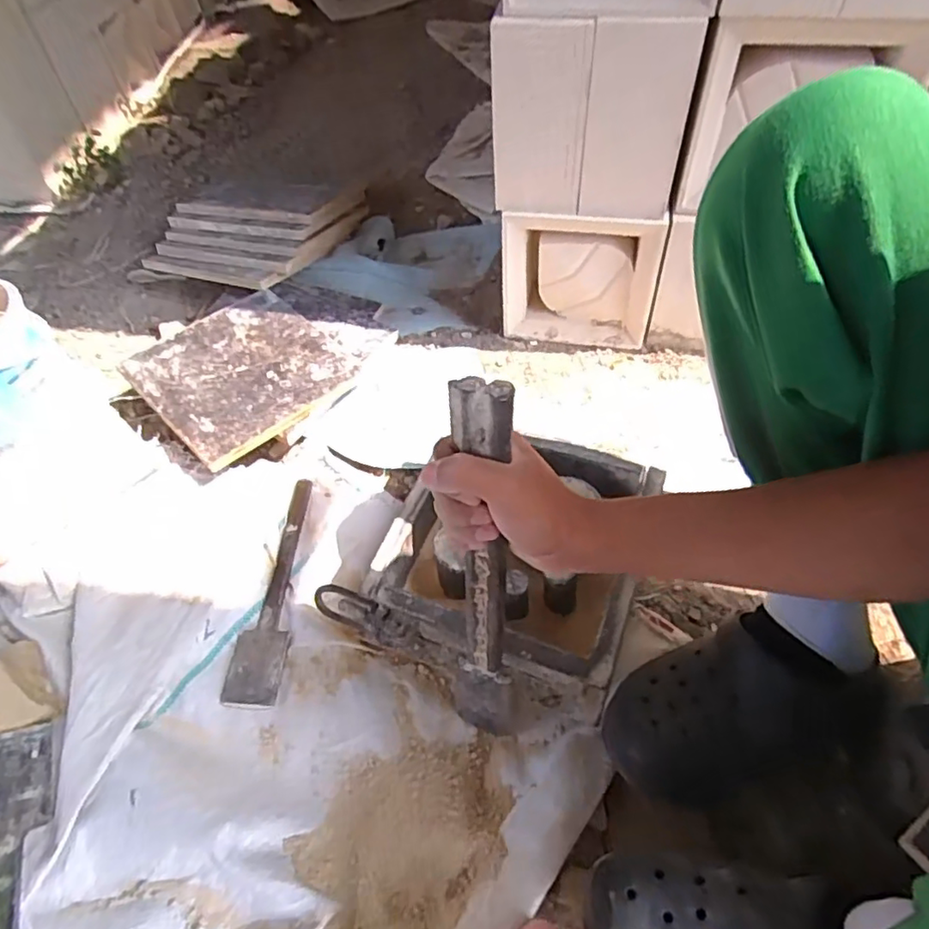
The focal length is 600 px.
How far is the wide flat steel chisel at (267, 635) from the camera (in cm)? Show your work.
Edge pixels: (303, 479), (245, 707)
Actual size ≈ 27.6 cm
Size in pixels = √((303 − 245)² + (707 − 479)²) = 235 px
Depth = focal length × actual size ÷ size in pixels = 600 × 27.6 ÷ 235 = 70.5 cm
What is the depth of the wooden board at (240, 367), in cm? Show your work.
Edge pixels: (166, 424), (375, 302)
Actual size ≈ 34.6 cm
Size in pixels = √((375 − 166)² + (424 − 302)²) = 242 px
Depth = focal length × actual size ÷ size in pixels = 600 × 34.6 ÷ 242 = 85.8 cm
